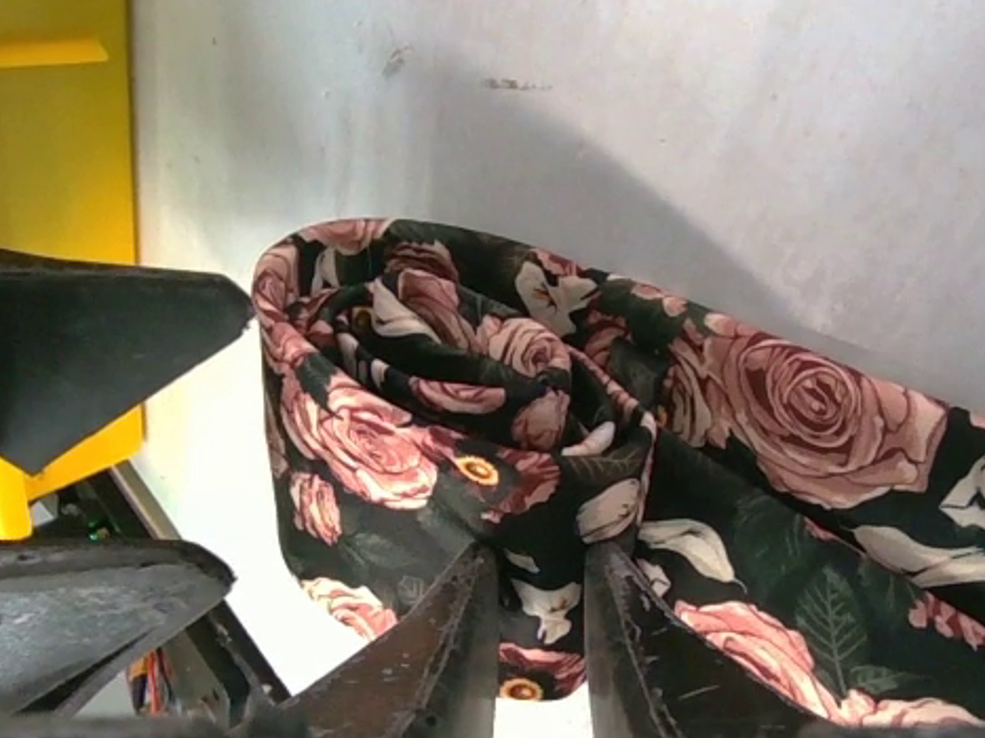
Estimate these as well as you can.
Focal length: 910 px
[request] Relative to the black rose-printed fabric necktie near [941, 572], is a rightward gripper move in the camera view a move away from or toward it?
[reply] toward
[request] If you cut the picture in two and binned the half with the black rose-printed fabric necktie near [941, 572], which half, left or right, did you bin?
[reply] right
